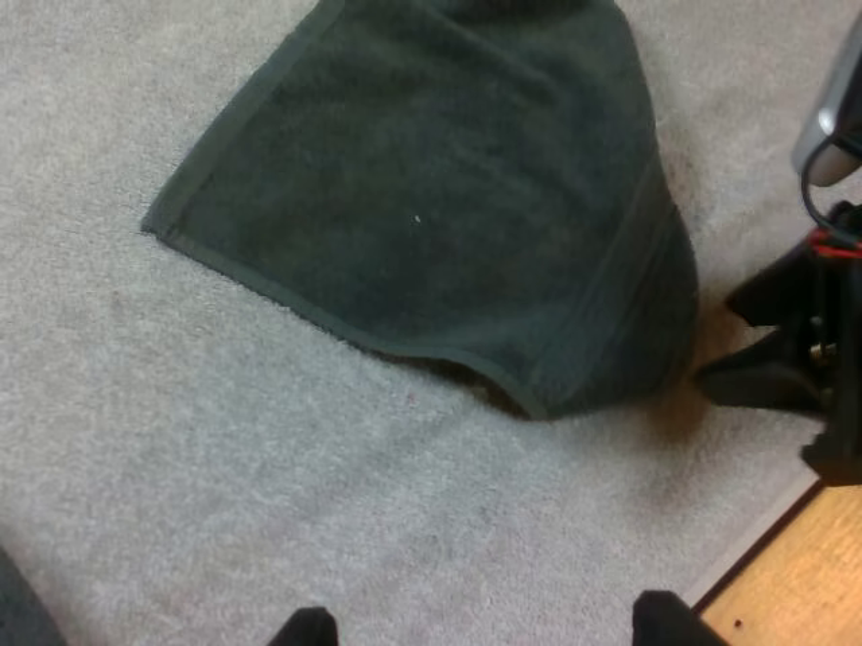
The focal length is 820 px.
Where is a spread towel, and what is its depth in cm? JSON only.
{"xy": [431, 189], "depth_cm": 40.0}
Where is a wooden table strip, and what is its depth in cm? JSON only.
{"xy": [795, 580], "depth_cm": 39.7}
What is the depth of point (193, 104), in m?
0.378
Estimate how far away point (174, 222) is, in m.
0.359
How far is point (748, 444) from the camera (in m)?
0.411
